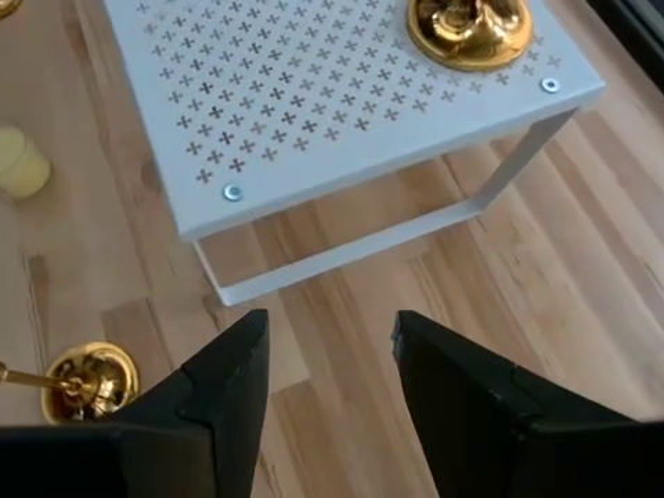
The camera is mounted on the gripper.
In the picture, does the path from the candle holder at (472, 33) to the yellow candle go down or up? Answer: down
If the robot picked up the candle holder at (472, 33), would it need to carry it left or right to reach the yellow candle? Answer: left
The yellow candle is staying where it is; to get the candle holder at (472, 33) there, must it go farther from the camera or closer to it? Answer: farther
